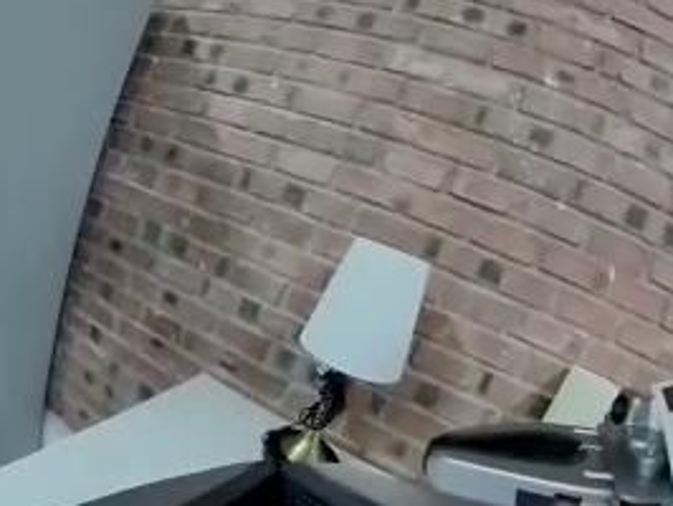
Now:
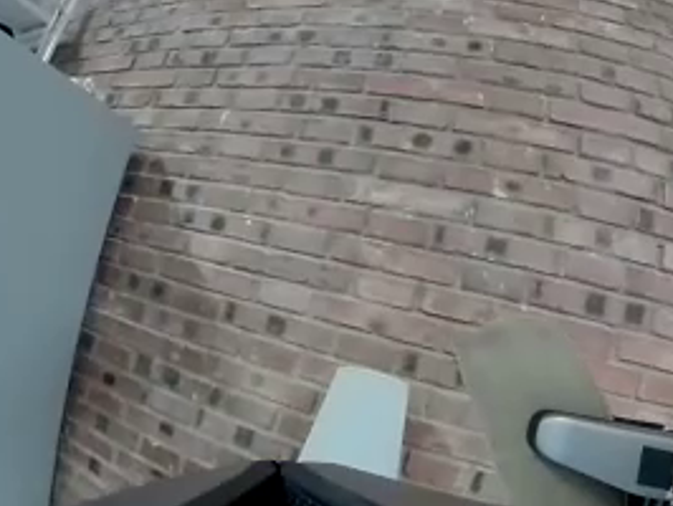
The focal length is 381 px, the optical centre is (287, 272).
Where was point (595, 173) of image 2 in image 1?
[653, 82]
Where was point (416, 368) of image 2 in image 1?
[438, 253]
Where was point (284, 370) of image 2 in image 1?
[297, 243]
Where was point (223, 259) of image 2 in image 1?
[244, 123]
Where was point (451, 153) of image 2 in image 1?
[503, 32]
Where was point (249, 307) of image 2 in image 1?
[266, 174]
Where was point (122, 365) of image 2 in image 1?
[130, 232]
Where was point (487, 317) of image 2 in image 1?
[520, 210]
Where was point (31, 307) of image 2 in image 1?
[37, 160]
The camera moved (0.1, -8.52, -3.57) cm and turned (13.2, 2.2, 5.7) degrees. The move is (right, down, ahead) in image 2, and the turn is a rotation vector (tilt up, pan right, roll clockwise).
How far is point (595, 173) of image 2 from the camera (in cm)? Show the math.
Match in image 1: (653, 82)
Lens distortion: too large to triangulate
Depth ≈ 60.1 cm
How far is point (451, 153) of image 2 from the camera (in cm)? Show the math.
Match in image 1: (503, 32)
Lens distortion: too large to triangulate
Depth ≈ 69.4 cm
